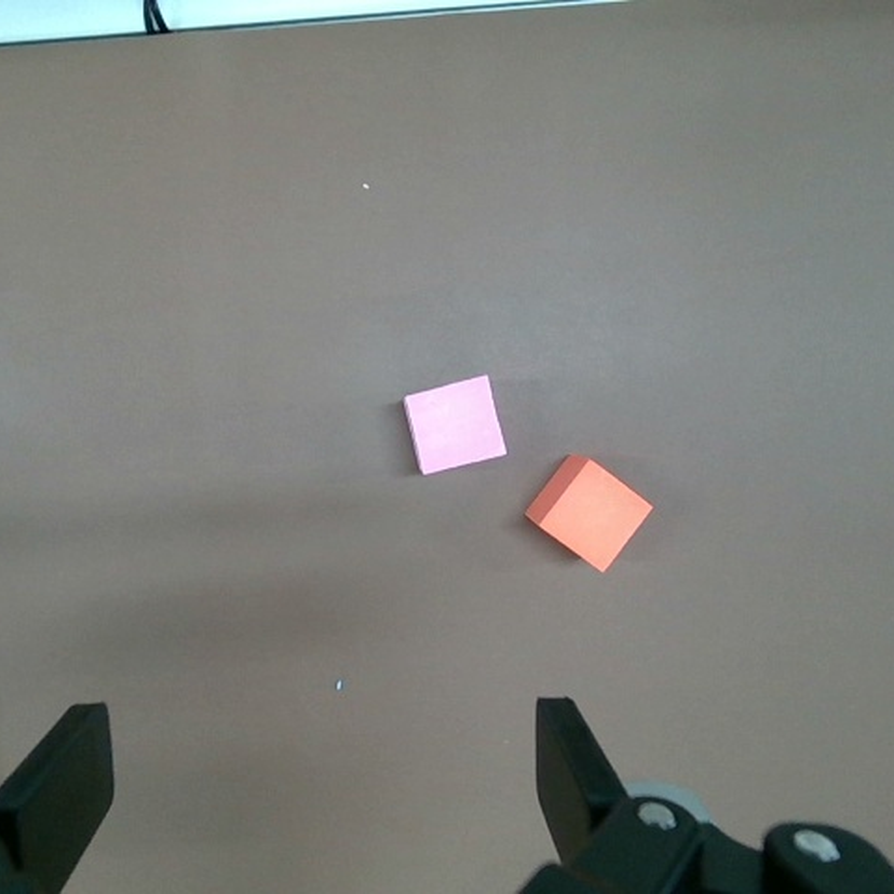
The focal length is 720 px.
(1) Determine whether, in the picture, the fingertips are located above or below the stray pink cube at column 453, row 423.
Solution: below
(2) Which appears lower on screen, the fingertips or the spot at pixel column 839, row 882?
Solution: the spot at pixel column 839, row 882
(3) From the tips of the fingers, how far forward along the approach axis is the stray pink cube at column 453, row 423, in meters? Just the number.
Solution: 0.371
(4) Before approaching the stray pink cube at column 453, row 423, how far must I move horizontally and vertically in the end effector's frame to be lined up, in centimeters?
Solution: 7.4 to the right and 3.6 up
